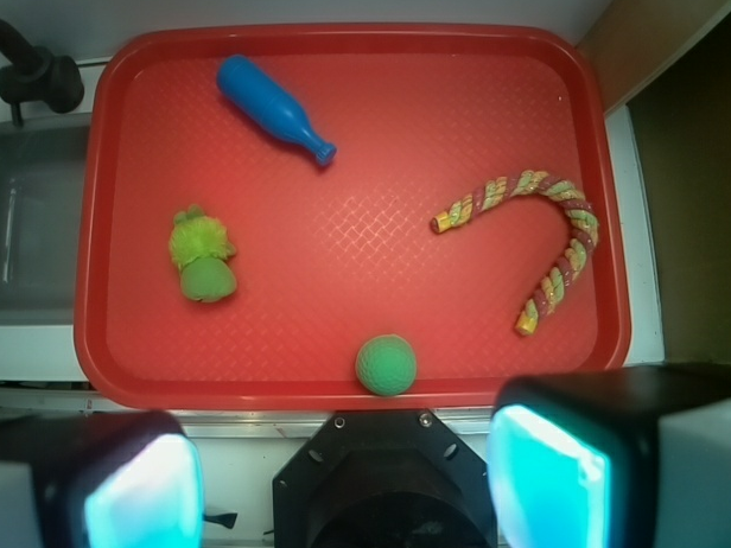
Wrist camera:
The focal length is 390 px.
The distance between the lens and the tray at (344, 236) is 29.0 cm.
The real-world distance between the bottle at (269, 106) and the tray at (344, 236) is approximately 10.9 cm.
Relative to the camera, the point at (398, 118) sits at a depth of 30.6 cm.
